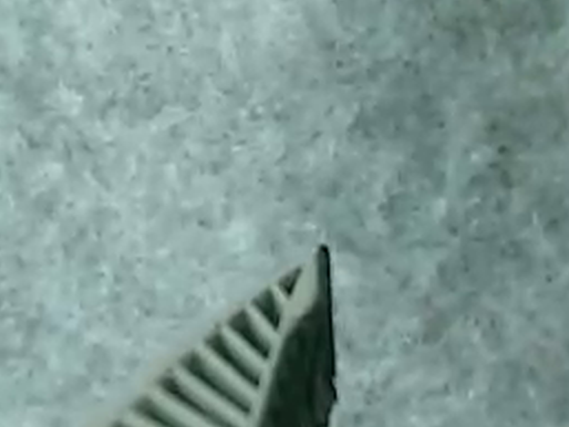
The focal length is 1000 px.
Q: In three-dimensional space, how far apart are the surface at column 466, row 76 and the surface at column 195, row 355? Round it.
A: Approx. 6 cm.
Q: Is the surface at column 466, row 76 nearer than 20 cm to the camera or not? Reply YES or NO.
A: YES.
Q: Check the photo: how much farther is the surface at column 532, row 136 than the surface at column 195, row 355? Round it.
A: Approx. 3 cm.
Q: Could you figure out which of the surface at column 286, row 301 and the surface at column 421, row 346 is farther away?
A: The surface at column 421, row 346.
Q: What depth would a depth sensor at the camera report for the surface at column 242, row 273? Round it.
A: Approx. 15 cm.
